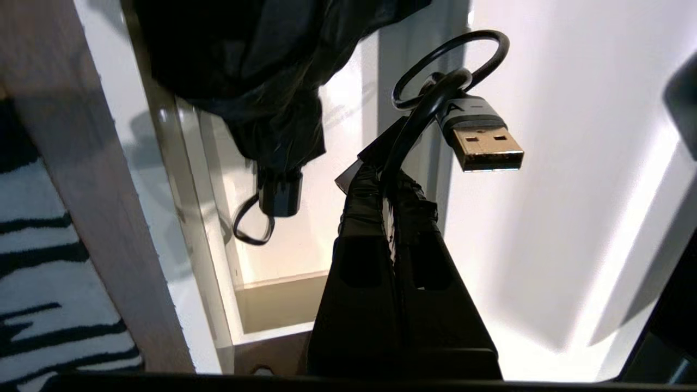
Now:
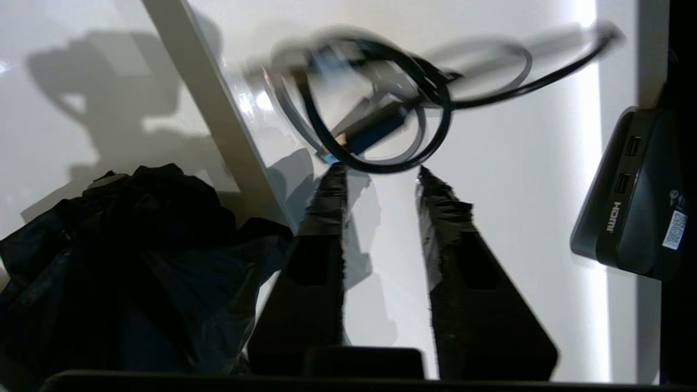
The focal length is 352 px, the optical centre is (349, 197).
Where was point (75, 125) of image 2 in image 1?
out of view
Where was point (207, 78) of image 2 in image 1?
out of view
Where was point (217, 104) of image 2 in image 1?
out of view
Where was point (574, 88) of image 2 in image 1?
out of view
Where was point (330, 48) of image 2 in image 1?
out of view
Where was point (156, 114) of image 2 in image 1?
out of view
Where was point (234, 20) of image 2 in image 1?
out of view
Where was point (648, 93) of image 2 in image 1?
out of view
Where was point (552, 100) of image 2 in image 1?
out of view
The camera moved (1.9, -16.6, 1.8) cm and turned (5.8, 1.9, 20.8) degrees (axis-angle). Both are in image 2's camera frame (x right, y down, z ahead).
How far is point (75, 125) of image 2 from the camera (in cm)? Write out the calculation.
Same point in image 1: out of view, so can't triangulate
Estimated depth ≈ 20.6 cm
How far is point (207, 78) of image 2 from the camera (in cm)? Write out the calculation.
Same point in image 1: out of view, so can't triangulate
Estimated depth ≈ 22.6 cm
